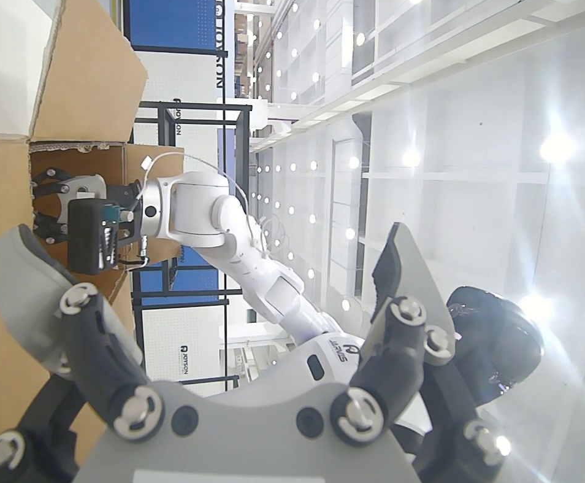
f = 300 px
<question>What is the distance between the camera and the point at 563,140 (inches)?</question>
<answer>About 136.8 in</answer>
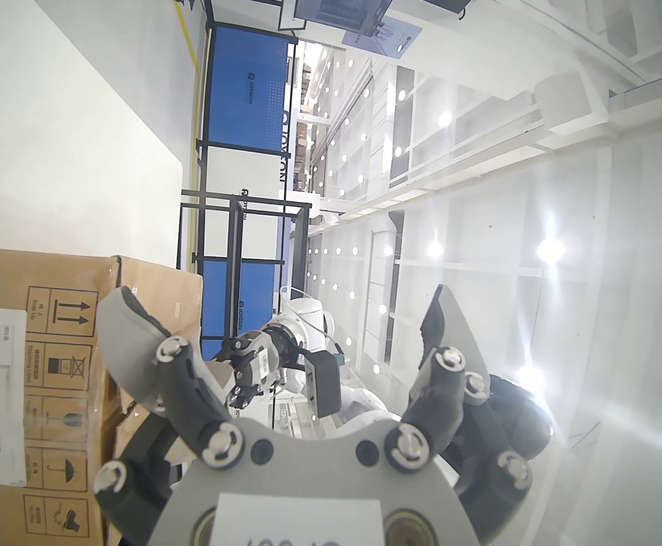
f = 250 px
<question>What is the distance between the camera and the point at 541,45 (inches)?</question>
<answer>About 95.9 in</answer>
